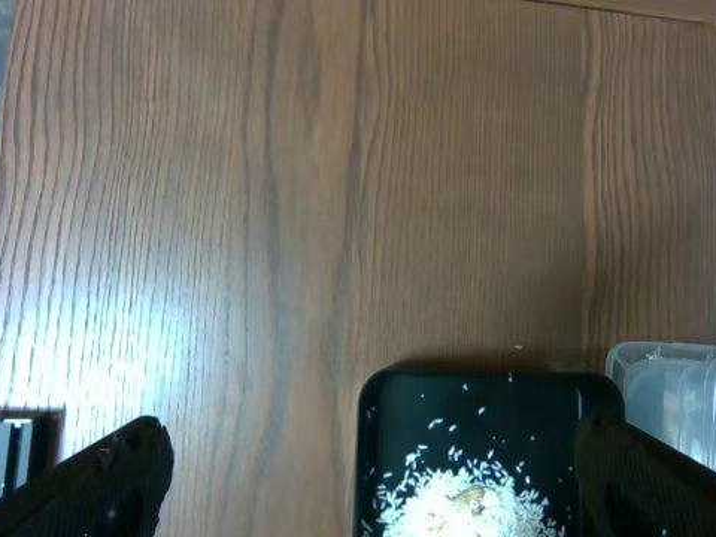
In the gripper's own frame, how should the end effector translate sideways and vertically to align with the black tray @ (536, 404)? Right: 0.128 meters; down: 0.183 meters
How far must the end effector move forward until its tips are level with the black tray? 0.216 meters
